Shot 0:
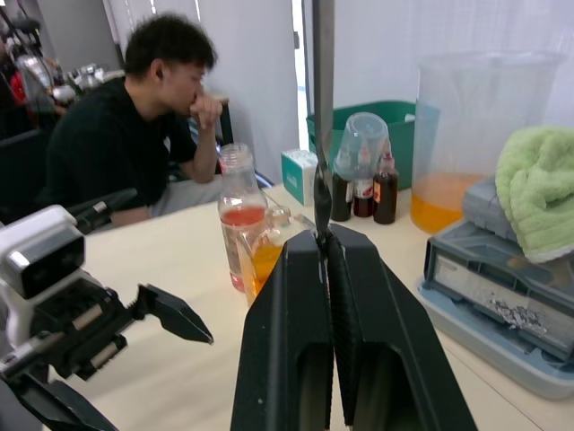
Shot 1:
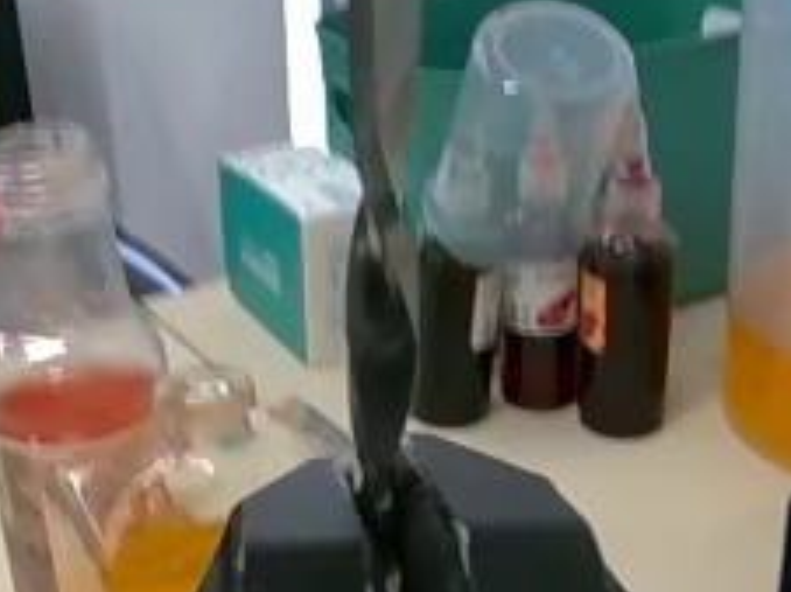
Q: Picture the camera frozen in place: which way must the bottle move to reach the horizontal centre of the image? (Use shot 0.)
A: left
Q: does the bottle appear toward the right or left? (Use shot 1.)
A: right
